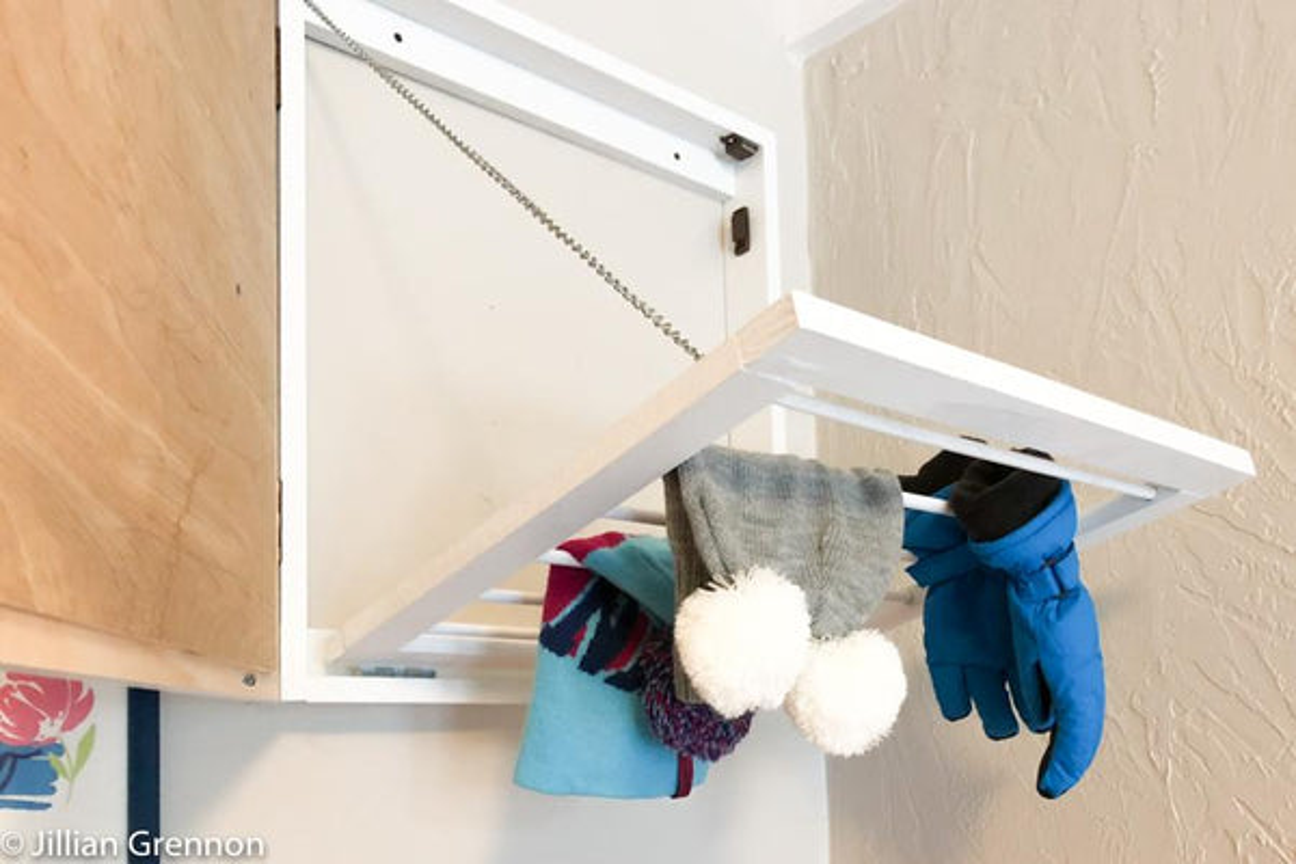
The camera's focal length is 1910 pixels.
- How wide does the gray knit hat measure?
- Roughly 19 cm.
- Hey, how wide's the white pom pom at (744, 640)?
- Close to 10 cm.
